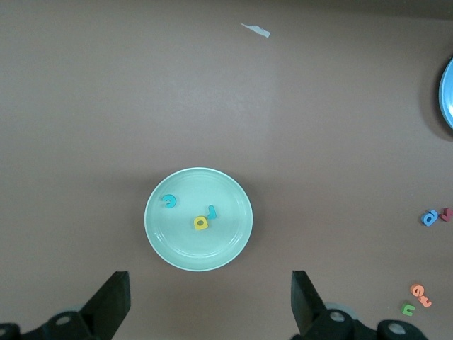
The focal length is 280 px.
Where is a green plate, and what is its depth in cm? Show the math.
Pixel: (192, 249)
Edge pixels: (144, 219), (252, 219)
Span in the image = 252 - 144 = 108 px
Actual span ~ 19.7 cm
Distance = focal length * actual span / span in the image = 280 * 19.7 / 108 = 51.1 cm
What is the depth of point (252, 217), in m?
0.508
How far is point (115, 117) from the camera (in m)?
0.490
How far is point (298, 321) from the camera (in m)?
0.133
